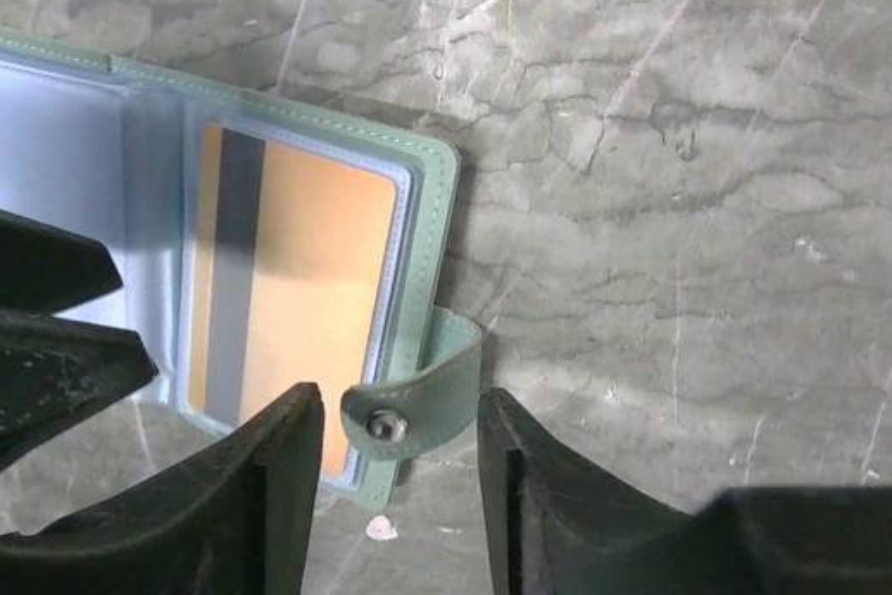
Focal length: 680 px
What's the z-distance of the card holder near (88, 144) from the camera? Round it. 7 inches
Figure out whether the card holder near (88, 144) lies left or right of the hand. left
